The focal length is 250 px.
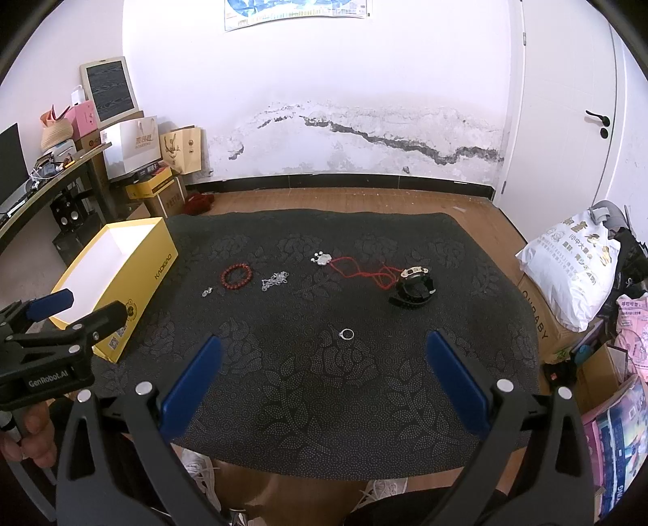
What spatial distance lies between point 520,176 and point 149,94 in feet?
9.23

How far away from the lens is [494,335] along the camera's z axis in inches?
13.35

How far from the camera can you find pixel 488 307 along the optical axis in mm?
383

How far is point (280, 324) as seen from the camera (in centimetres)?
38.5

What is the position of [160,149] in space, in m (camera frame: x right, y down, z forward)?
(-1.246, -0.867, 1.427)

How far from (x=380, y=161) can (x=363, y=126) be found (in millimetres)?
282

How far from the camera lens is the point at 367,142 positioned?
1.54 meters

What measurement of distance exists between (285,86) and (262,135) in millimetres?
394

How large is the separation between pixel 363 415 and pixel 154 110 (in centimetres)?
222.5

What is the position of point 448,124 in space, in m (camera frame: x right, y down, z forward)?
(0.863, -0.977, 1.380)

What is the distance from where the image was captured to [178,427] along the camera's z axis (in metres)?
0.06

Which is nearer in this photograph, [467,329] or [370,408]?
[370,408]

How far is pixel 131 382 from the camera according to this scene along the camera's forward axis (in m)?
0.28

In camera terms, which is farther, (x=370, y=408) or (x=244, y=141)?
(x=244, y=141)

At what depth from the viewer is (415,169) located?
5.365 ft

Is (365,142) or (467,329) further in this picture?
(365,142)

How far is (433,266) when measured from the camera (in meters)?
0.47
